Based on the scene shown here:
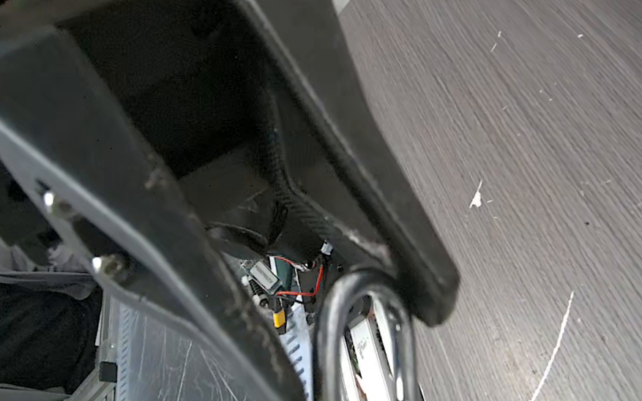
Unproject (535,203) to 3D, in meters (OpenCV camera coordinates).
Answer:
(0.145, 0.003, 0.332)

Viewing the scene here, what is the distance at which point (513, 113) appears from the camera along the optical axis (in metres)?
0.368

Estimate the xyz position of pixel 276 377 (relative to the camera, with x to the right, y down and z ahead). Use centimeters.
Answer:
(-0.7, 2.7, 8.0)

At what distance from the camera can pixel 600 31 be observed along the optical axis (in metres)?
0.335

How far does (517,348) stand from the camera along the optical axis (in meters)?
0.311

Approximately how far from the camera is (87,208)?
0.293 ft

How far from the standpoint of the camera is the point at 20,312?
1.276m

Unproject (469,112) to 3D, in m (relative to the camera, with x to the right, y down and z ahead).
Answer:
(0.120, -0.066, 0.400)

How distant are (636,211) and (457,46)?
21.0 centimetres

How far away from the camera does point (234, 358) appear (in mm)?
83

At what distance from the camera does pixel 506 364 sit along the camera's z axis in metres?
0.313

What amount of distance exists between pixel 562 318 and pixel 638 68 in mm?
155

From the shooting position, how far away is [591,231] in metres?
0.298

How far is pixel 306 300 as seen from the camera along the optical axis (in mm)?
457
